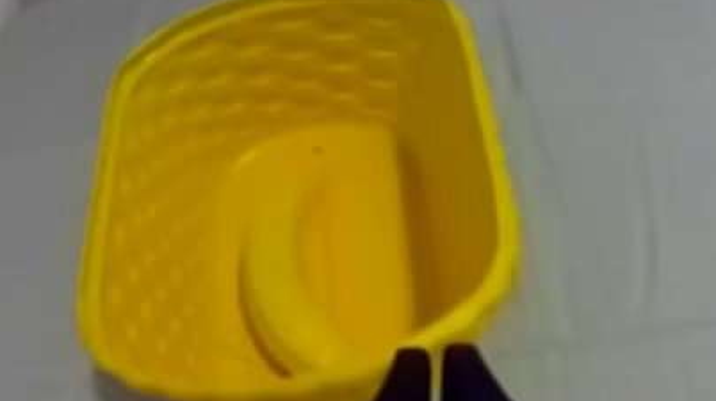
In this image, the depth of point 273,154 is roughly 0.437 metres.
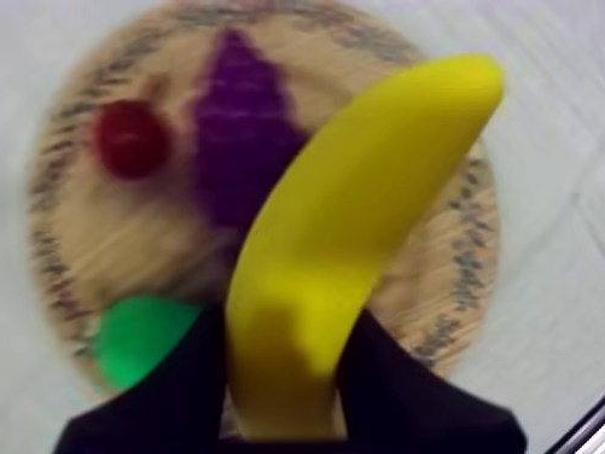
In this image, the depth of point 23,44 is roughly 0.290 metres.
